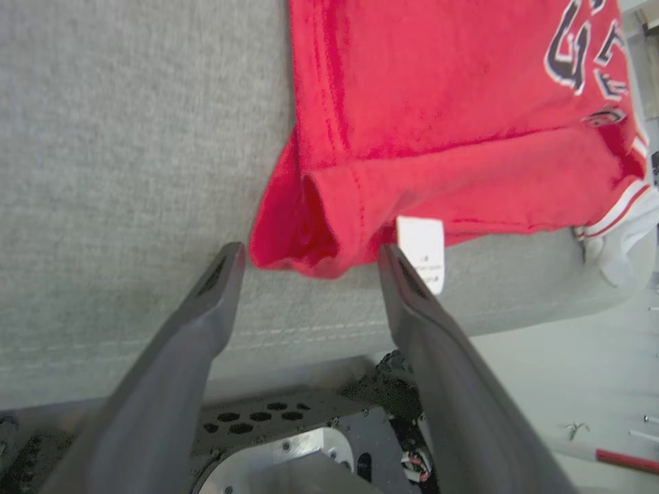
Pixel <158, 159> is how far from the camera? Approx. 3.8 in.
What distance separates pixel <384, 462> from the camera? Approx. 15.3 in.
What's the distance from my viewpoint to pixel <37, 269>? Approx. 3.2 in.
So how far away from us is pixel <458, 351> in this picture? Approx. 2.8 in.
